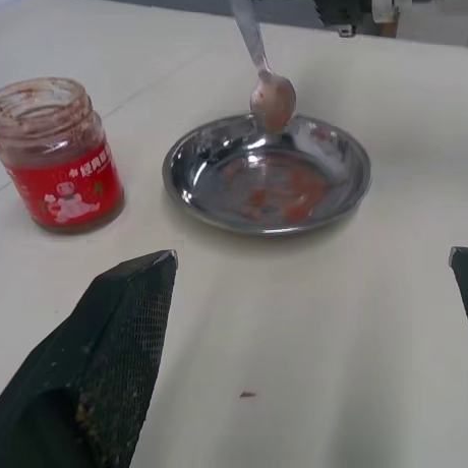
* **the jar width (real):** 5.7 cm.
* **the jar depth value:** 22.2 cm.
* **length (the jar):** 9.2 cm.
